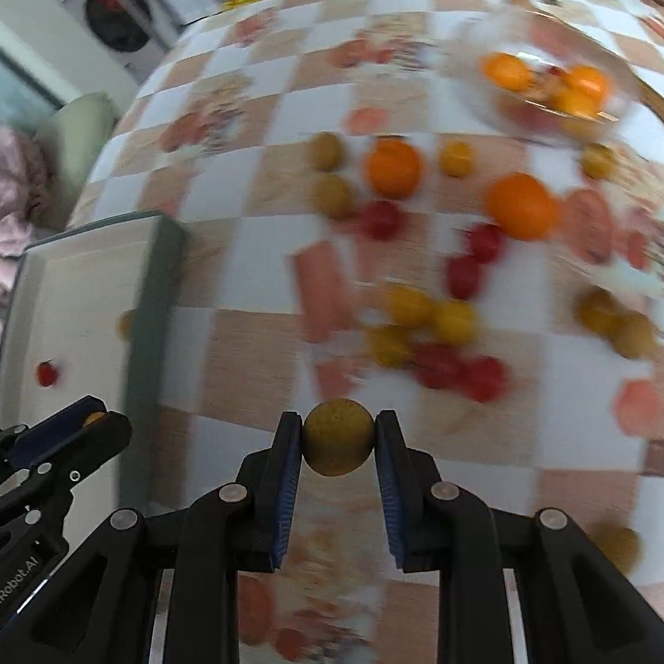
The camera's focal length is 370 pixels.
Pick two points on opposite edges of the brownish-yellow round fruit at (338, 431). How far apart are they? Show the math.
True size ≈ 2.6 cm
Edge pixels: (338, 398), (338, 476)
Size in the image = 476 − 398 = 78 px
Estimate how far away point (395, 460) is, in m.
0.086
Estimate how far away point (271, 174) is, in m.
0.237
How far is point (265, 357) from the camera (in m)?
0.200
